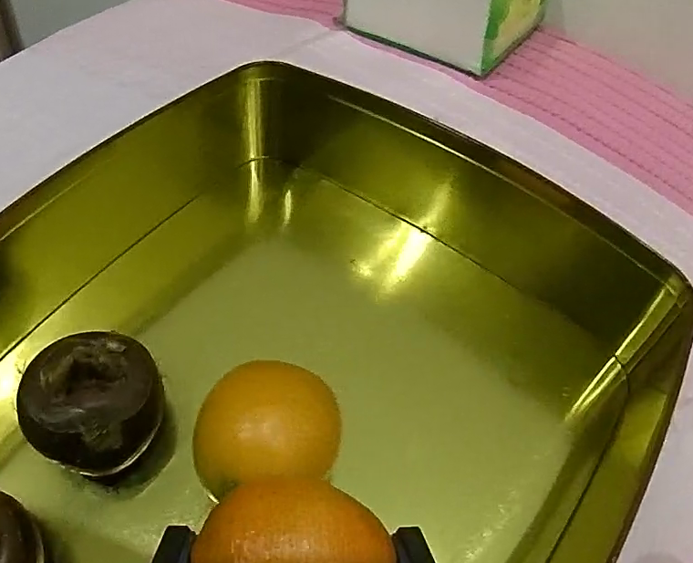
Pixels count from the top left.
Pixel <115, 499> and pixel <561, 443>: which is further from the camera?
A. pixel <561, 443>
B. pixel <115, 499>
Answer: A
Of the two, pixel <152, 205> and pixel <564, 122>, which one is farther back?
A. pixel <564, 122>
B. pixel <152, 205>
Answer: A
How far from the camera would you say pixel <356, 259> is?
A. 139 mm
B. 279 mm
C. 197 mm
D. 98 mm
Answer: C
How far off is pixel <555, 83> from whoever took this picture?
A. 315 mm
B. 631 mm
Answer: A
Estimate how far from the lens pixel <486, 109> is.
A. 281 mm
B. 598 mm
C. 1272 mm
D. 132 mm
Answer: A
